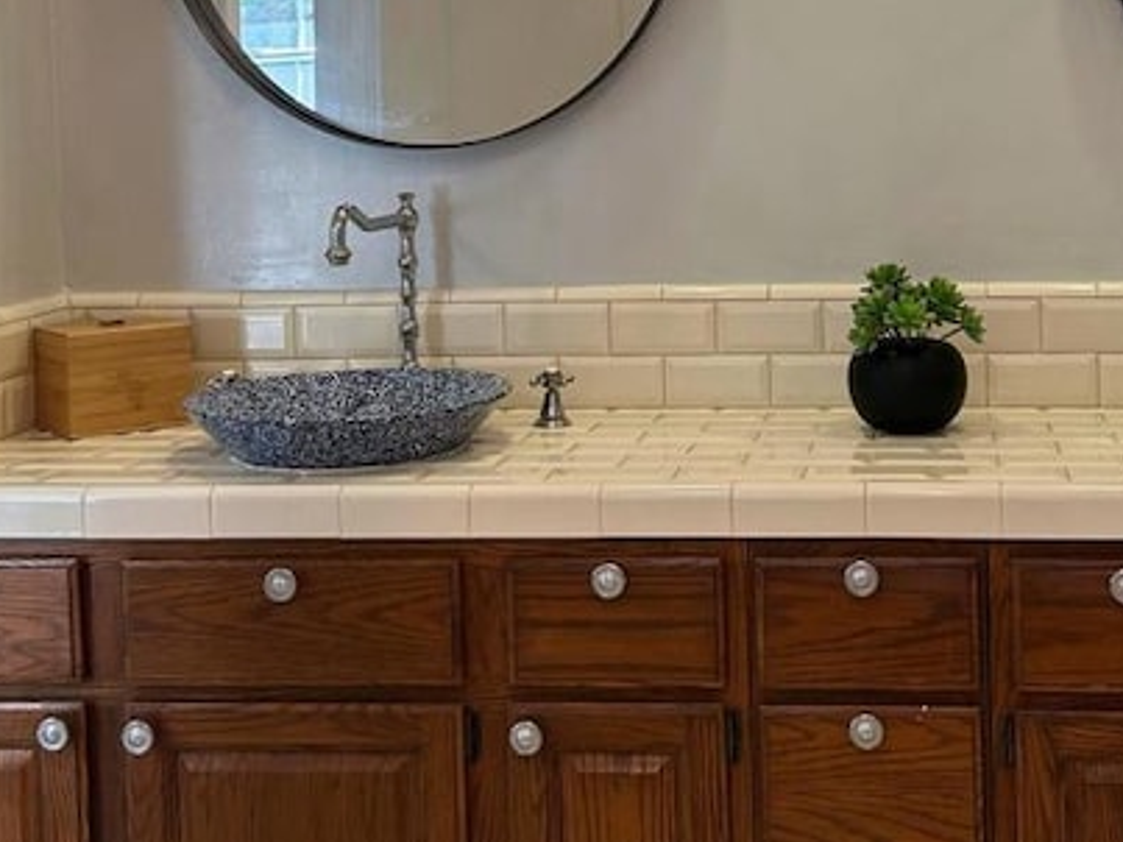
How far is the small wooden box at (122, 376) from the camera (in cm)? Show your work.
Edge pixels: (30, 376), (195, 376)
True span ~ 23.2 cm
Span in the image = 195 - 30 = 165 px
Focal length ~ 1770 px
Depth = focal length * true span / span in the image = 1770 * 23.2 / 165 = 248.9 cm
